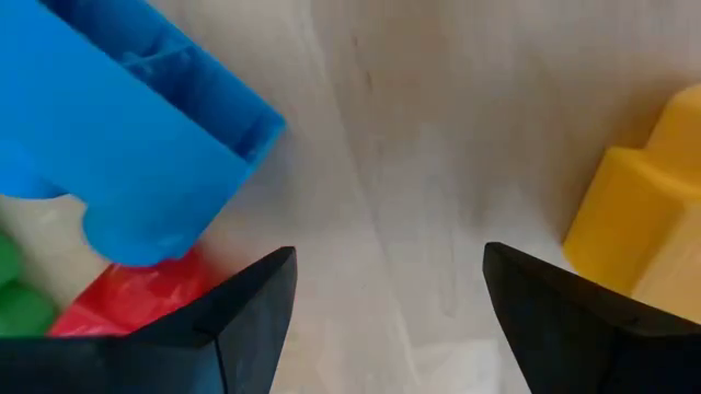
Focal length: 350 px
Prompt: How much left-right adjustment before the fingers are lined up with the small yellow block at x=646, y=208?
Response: I'd say 2.3 in to the right.

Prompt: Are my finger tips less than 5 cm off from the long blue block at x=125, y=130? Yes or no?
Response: No

